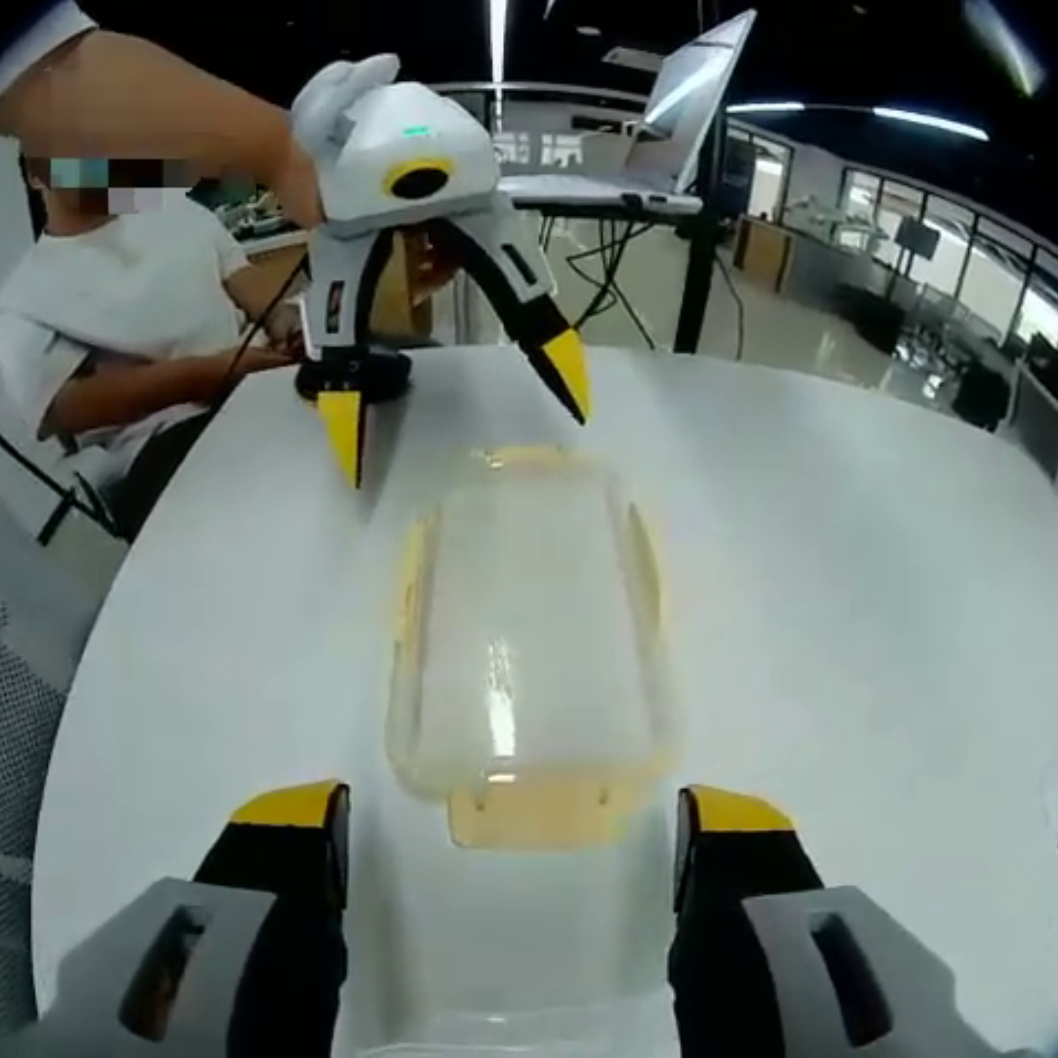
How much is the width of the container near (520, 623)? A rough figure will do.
I'd estimate 12 cm.
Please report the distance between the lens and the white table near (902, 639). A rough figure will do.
That's 19 cm.
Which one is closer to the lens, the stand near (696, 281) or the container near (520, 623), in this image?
The container is closest.
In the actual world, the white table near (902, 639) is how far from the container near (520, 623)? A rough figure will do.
My estimate is 22 cm.
